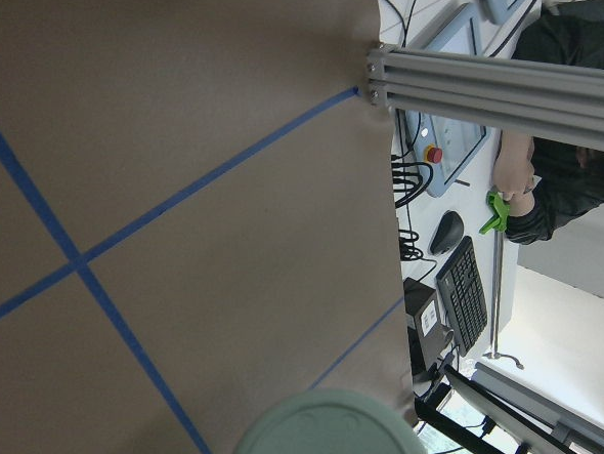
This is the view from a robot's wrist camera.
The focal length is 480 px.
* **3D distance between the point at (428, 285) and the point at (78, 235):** 87 cm
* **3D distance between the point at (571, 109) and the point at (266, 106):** 27 cm
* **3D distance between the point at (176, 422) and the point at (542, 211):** 110 cm
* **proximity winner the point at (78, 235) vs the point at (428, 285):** the point at (78, 235)
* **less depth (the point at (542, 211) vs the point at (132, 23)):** the point at (132, 23)
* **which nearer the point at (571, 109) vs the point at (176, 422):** the point at (571, 109)
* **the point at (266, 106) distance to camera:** 46 cm
